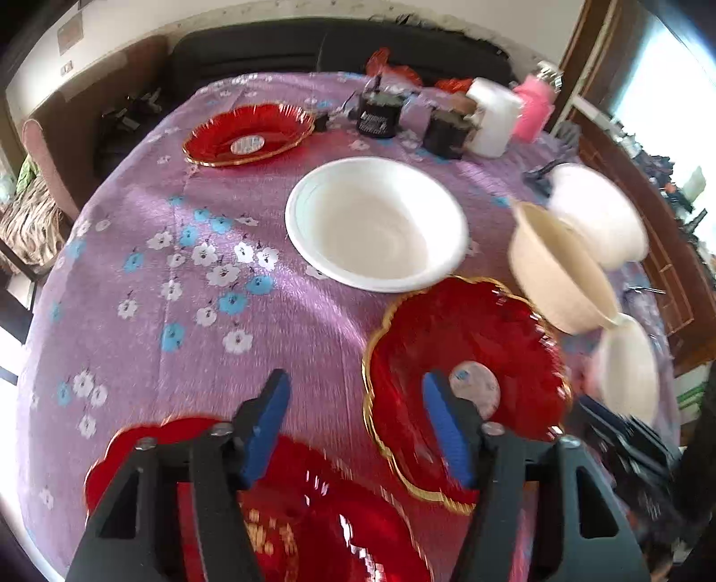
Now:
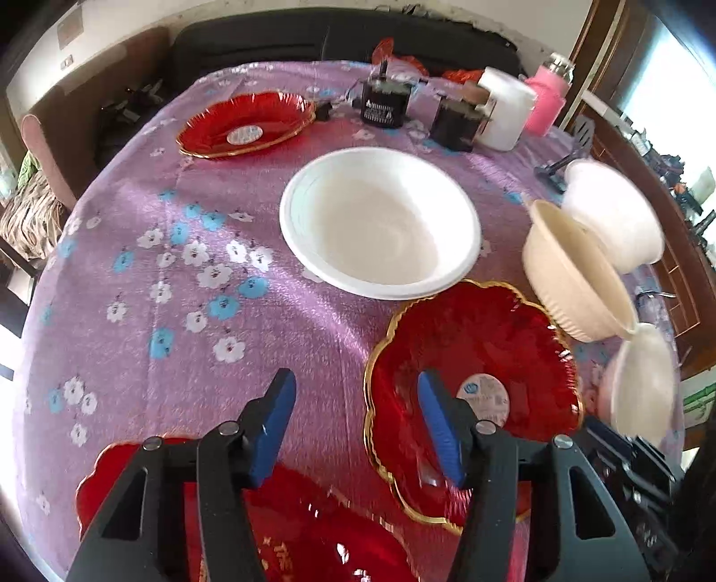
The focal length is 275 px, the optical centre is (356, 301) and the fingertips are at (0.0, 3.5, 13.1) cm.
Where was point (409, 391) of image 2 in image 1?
[405, 377]
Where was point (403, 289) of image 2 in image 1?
[397, 283]
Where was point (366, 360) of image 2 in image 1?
[364, 348]
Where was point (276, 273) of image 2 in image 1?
[282, 271]
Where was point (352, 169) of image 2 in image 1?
[349, 178]
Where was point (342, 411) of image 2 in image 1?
[342, 395]
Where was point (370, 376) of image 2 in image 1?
[368, 362]
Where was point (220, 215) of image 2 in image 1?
[227, 219]
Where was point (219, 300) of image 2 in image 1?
[228, 296]
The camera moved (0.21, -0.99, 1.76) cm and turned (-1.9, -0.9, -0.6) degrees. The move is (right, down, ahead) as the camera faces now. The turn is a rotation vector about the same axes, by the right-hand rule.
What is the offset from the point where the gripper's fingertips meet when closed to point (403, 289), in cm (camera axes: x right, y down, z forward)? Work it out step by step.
In image 1: (397, 283)
Lens distortion: small
With the camera's turn undone = (397, 283) rotated by (1.9, 0.9, 0.6) degrees = (402, 274)
Disparity in y = 274 − 289 = -15 px
Pixels from centre = 274 − 301 = -27 px
Depth = (focal length × move down − pixels from centre × move ahead) / disparity = (275 × (-0.99) − (-27) × 1.76) / (-15) = (-272.25 − (-47.52)) / (-15) = -224.73 / (-15) = 15.0 cm
Right of the camera = (x − centre x) × depth / focal length = (403 − 356) × 15.0 / 275 = 2.6 cm
Down from the camera = (y − centre y) × depth / focal length = (289 − 301) × 15.0 / 275 = -0.7 cm
From the fingertips = (right, down, depth) − fingertips = (2.6, -0.7, 15.0) − (0.0, 3.5, 13.1) = (2.6, -4.2, 1.9) cm
Would the fingertips close on that exact spot? no
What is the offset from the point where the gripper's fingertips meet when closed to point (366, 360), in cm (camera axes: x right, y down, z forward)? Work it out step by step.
In image 1: (364, 348)
Lens distortion: small
With the camera's turn undone = (364, 348) rotated by (1.9, 0.9, 0.6) degrees = (368, 339)
Disparity in y = 339 − 360 = -21 px
Pixels from centre = 339 − 301 = 38 px
Depth = (focal length × move down − pixels from centre × move ahead) / disparity = (275 × (-0.99) − 38 × 1.76) / (-21) = (-272.25 − 66.88) / (-21) = -339.13 / (-21) = 16.1 cm
Right of the camera = (x − centre x) × depth / focal length = (366 − 356) × 16.1 / 275 = 0.6 cm
Down from the camera = (y − centre y) × depth / focal length = (360 − 301) × 16.1 / 275 = 3.5 cm
From the fingertips = (right, down, depth) − fingertips = (0.6, 3.5, 16.1) − (0.0, 3.5, 13.1) = (0.6, 0.0, 3.0) cm
Would the fingertips close on that exact spot? no
